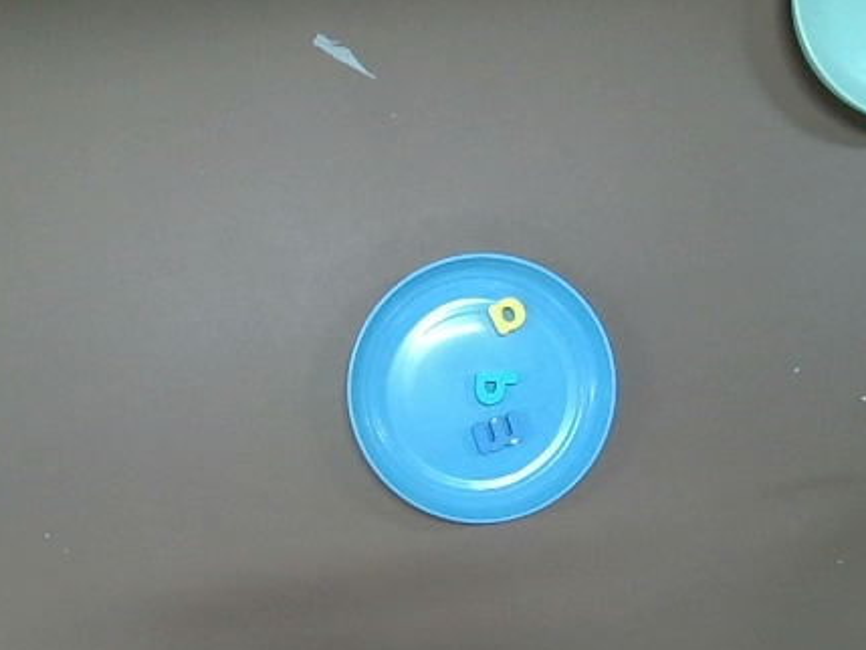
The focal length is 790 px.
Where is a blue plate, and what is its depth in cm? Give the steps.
Position in the image: (483, 364)
Edges: (348, 388), (614, 388)
Apparent size = 614 − 348 = 266 px
Actual size ≈ 19.5 cm
Distance from the camera = focal length × actual size / apparent size = 790 × 19.5 / 266 = 57.9 cm
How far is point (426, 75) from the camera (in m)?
0.58
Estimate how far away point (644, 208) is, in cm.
58.7
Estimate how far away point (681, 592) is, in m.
0.61
